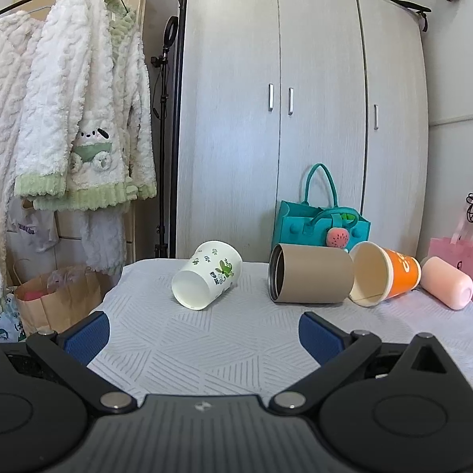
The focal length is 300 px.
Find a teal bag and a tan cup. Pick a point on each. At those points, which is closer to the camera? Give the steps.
Teal bag: pixel (299, 224), depth: about 80.6 cm
Tan cup: pixel (306, 274), depth: about 33.5 cm
Compare the depths: 33.5 < 80.6
Closer to the camera: tan cup
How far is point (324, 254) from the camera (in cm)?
34.9
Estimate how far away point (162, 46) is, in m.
1.114
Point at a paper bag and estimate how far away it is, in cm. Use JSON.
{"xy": [57, 310], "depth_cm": 83.7}
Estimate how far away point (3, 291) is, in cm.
70.7
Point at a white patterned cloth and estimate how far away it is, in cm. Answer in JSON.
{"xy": [240, 346], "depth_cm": 27.3}
